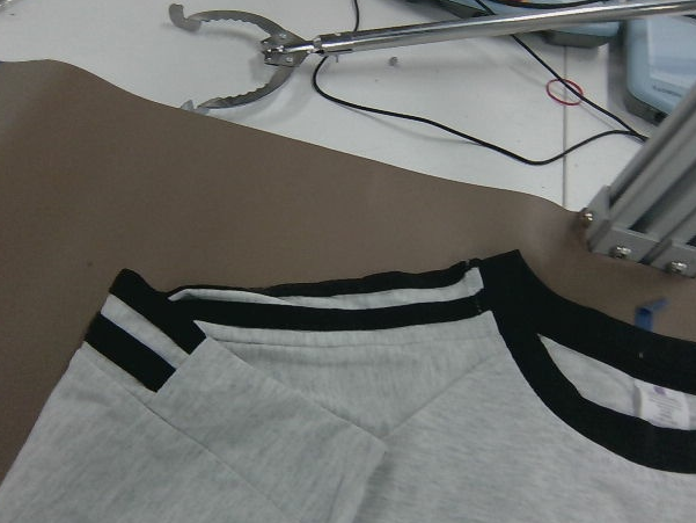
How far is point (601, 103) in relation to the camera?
559 millimetres

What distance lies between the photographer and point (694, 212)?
0.862ft

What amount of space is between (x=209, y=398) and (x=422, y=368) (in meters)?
0.10

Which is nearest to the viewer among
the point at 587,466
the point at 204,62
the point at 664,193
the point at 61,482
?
the point at 61,482

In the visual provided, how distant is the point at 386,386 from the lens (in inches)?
9.61

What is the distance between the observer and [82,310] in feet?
0.81

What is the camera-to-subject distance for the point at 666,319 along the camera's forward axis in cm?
28.4

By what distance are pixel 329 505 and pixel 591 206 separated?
8.44 inches

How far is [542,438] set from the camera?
9.41 inches

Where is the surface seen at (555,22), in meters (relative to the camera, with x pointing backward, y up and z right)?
(-0.546, 0.242, 0.210)

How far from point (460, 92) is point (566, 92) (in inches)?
4.68

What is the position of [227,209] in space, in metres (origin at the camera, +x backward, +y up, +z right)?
(-0.289, 0.028, -0.064)

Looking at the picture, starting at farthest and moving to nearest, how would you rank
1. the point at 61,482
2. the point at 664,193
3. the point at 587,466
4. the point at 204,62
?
the point at 204,62, the point at 664,193, the point at 587,466, the point at 61,482

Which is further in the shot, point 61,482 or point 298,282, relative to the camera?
point 298,282

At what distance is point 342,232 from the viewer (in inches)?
11.43

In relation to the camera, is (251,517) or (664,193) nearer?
(251,517)

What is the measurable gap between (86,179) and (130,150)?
0.03m

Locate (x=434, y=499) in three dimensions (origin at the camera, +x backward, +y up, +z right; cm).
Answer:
(-21.9, -9.8, 3.6)

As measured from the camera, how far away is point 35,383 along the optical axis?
22.5cm

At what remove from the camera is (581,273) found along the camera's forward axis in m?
0.29

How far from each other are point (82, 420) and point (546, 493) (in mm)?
195

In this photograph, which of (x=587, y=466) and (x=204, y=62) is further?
(x=204, y=62)

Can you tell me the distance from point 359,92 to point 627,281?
31.9 cm
